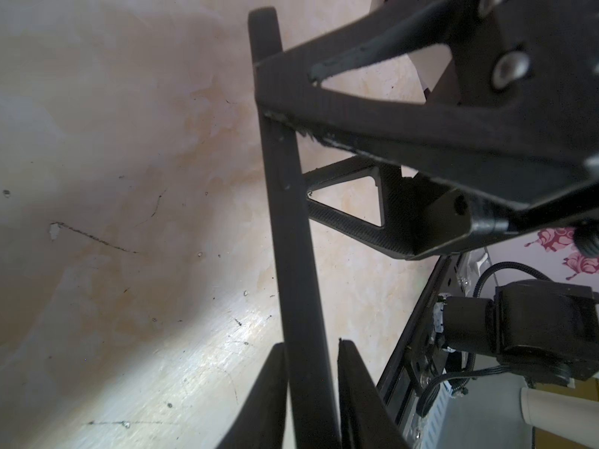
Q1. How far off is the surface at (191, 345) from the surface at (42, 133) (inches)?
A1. 4.8 in

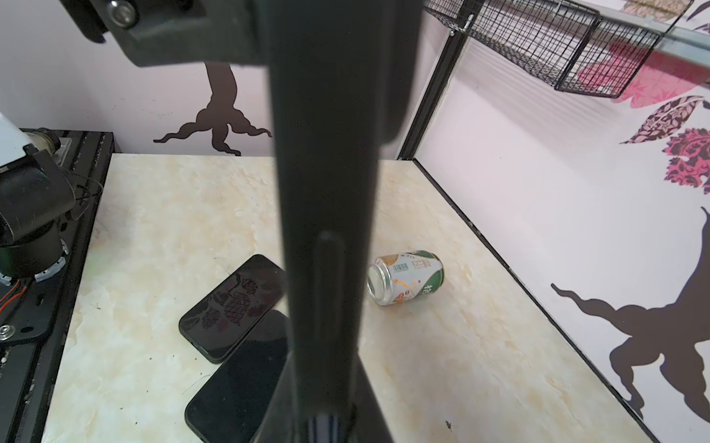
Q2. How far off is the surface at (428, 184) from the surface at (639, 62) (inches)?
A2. 16.9 in

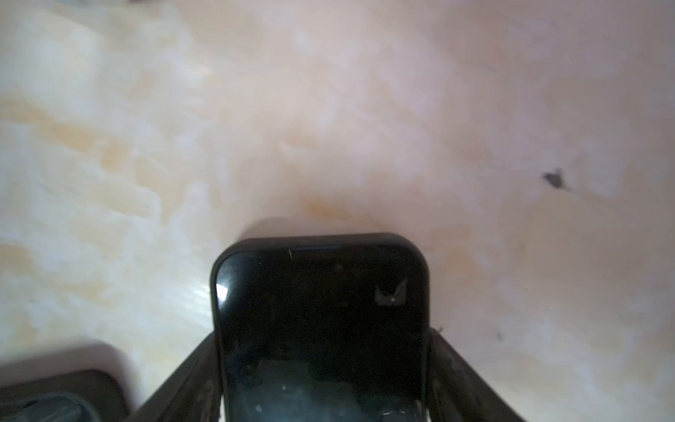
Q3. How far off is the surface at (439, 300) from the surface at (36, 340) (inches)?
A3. 6.2 in

